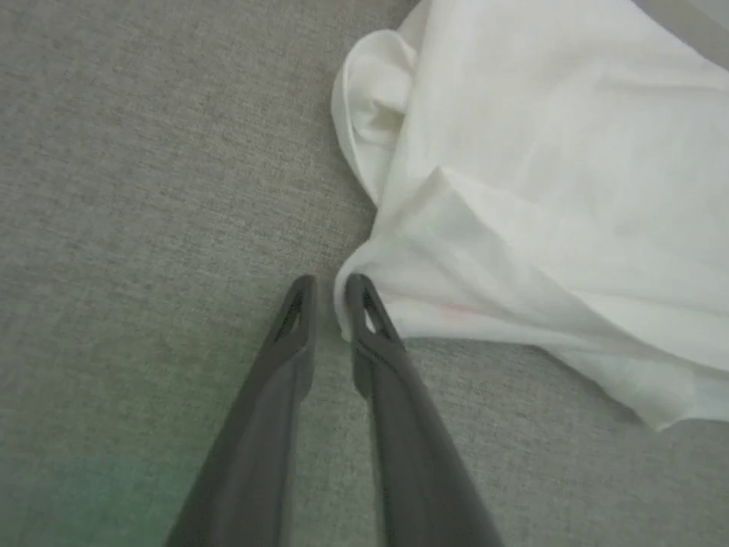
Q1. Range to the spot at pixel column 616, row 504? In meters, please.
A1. Approximately 0.133 metres.

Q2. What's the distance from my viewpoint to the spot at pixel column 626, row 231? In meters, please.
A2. Approximately 0.153 metres.

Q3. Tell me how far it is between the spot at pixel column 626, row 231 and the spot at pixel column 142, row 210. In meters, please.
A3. Approximately 0.171 metres.

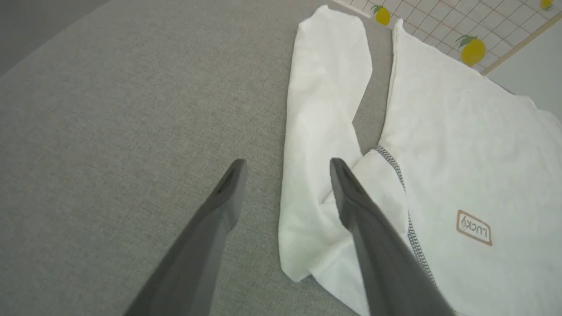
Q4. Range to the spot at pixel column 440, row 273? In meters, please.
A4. Approximately 0.177 metres.

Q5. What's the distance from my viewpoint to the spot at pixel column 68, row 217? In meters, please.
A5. Approximately 0.145 metres.

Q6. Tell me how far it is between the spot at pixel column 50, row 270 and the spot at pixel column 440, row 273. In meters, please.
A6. Approximately 0.290 metres.

